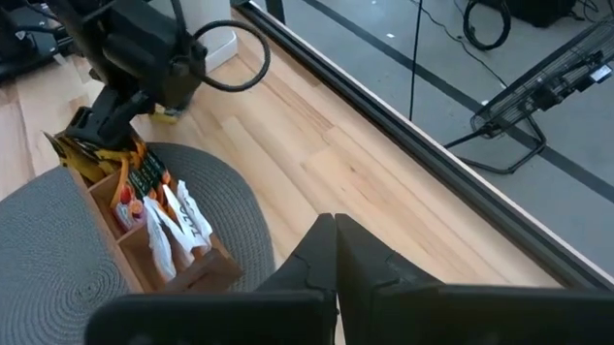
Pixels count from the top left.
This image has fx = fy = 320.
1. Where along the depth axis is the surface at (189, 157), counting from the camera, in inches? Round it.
15 inches
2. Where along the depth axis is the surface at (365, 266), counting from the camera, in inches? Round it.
3 inches
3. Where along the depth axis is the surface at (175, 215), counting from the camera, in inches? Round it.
10 inches
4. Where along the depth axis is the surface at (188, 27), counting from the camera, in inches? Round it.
17 inches
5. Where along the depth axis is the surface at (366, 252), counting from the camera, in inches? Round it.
3 inches
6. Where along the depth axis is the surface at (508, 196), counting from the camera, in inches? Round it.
49 inches
